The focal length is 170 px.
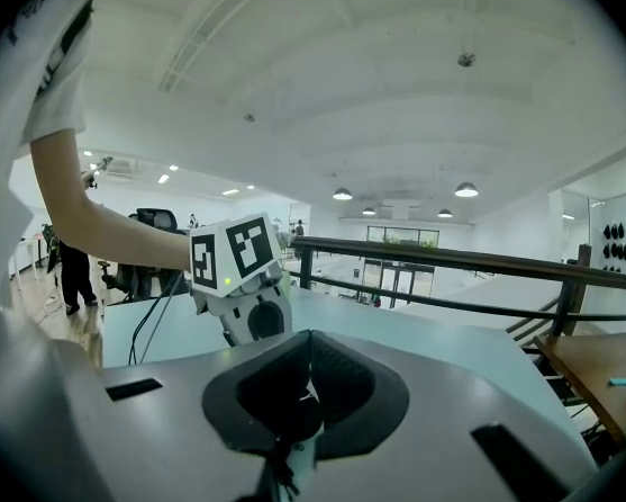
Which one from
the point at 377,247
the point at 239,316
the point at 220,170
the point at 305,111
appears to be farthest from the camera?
the point at 220,170

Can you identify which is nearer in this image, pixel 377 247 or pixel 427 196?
pixel 377 247

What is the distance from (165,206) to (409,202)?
375.68 inches

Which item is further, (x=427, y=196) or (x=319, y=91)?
(x=427, y=196)

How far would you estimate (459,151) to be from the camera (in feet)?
9.556

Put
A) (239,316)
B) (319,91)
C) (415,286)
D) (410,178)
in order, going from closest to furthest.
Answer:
(239,316) < (319,91) < (410,178) < (415,286)

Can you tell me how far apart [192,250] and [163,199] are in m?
8.314

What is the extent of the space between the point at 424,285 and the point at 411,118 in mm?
6749

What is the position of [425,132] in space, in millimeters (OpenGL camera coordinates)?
(2396, 2521, -2758)

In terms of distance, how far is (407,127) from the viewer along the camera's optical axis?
2795 millimetres

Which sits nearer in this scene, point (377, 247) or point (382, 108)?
point (377, 247)

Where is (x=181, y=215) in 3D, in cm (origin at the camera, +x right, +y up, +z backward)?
(-557.0, 148.8, -602.9)

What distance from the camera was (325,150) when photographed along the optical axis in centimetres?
412.1

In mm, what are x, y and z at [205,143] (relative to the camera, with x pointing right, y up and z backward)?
(-2304, 2287, -2879)

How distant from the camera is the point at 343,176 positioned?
17.338ft

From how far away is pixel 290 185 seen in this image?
5.189 m

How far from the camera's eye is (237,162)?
368.2 centimetres

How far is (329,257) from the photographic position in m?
7.308

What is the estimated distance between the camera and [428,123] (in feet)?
8.169

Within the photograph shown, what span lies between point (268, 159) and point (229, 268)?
4.808 metres

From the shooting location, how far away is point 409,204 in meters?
5.457

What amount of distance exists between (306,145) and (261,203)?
4233mm

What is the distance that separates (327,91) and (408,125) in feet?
5.850
